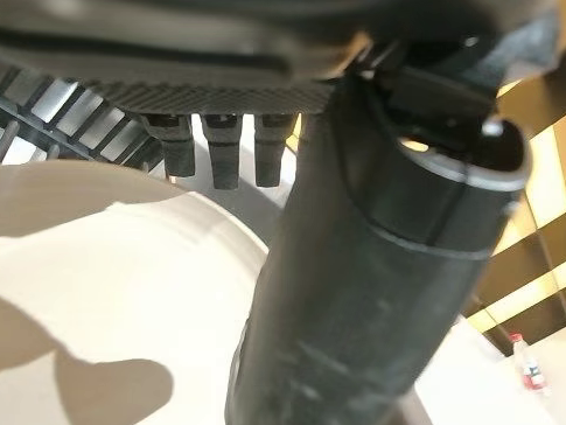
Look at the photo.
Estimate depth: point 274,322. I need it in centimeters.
~7.6 centimeters
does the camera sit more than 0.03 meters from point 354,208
yep
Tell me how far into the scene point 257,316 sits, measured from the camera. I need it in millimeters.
~84 millimeters
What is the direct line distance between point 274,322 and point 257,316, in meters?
~0.009 meters
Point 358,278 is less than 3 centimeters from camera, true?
nope
